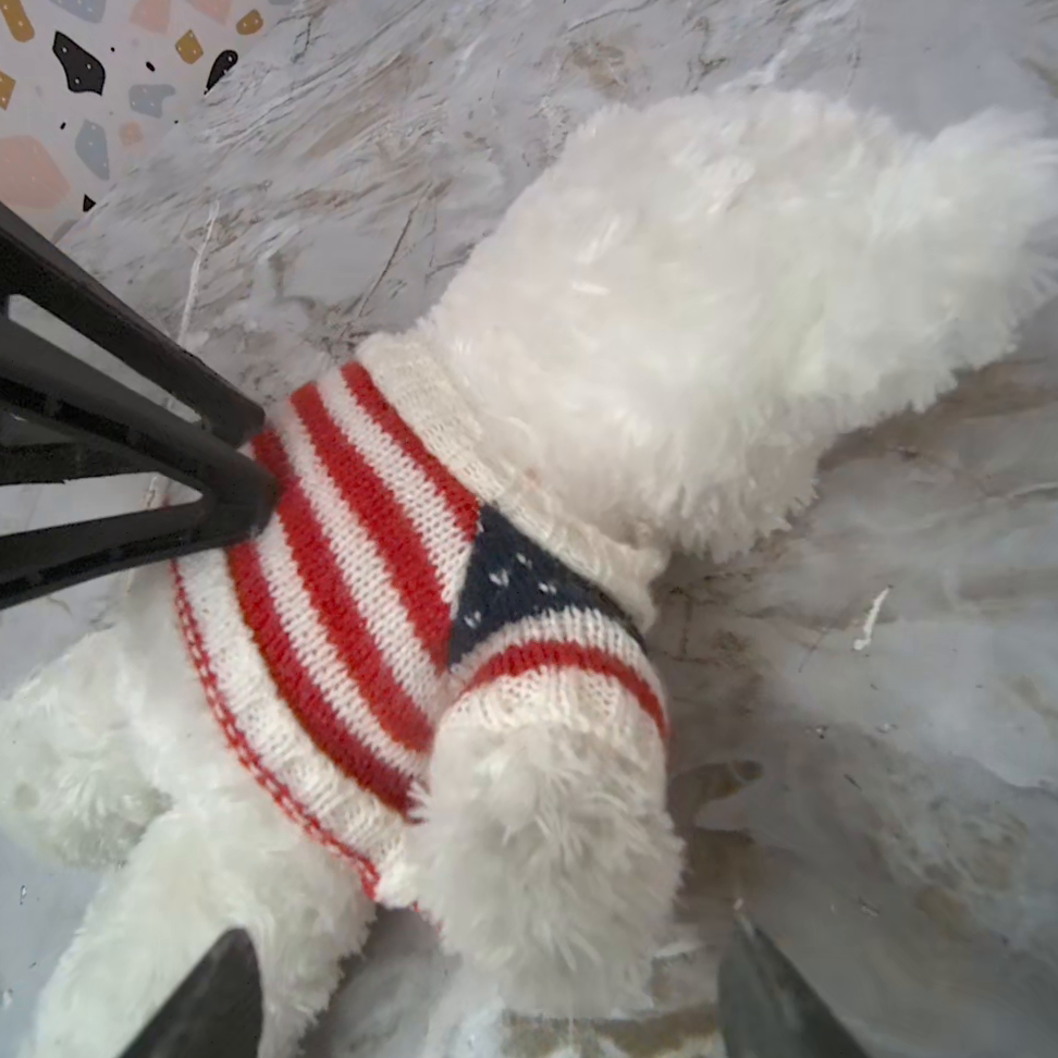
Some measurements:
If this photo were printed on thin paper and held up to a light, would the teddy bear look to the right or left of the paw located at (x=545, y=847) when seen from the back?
Right.

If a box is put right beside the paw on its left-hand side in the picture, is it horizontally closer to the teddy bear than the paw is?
Yes.

